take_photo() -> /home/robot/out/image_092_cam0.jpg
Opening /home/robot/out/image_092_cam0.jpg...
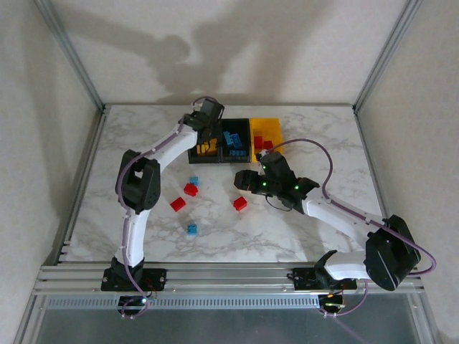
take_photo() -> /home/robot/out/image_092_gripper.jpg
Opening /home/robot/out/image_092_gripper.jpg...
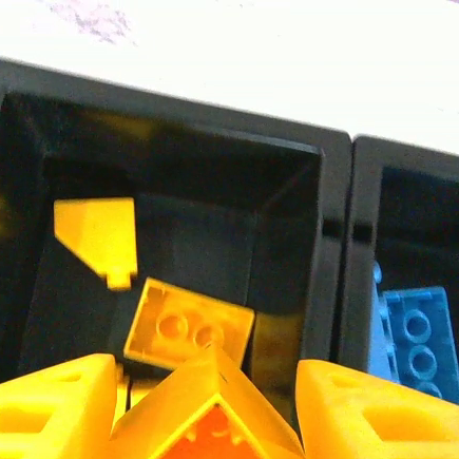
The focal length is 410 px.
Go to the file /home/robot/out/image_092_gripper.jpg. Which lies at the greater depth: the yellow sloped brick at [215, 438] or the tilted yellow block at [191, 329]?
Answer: the tilted yellow block
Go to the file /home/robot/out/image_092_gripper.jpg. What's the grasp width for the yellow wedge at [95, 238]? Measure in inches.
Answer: 1.2 inches
